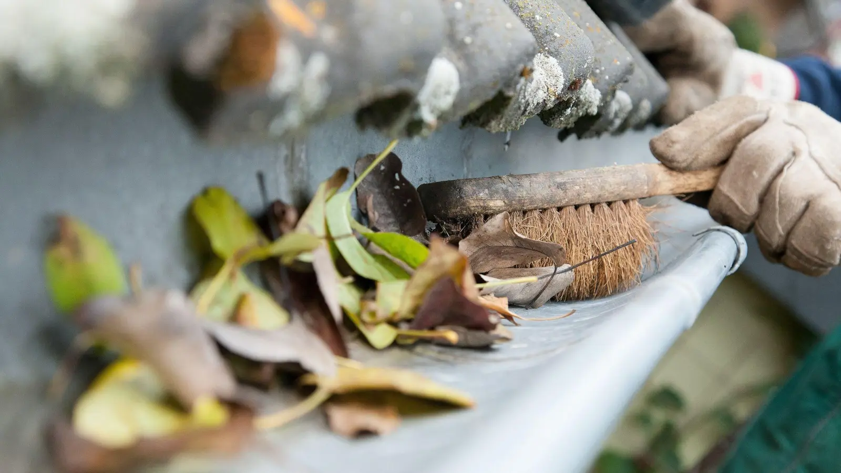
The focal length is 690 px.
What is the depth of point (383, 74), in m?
0.274
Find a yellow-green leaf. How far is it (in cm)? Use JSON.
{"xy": [388, 382], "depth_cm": 26.7}
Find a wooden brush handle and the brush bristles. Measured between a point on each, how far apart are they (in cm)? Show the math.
Wooden brush handle: at (559, 188), depth ≈ 48.8 cm
Brush bristles: at (591, 243), depth ≈ 49.8 cm
Gap in the image plane ≈ 4.6 cm
Depth gap = 49.8 - 48.8 = 1.0 cm
Total distance = √(gap in the image plane² + depth gap²) = √(4.6² + 1.0²) = 4.7 cm
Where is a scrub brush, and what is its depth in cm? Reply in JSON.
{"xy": [572, 214], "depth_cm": 49.9}
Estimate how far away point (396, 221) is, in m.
0.407
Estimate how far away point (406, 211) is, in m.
0.413
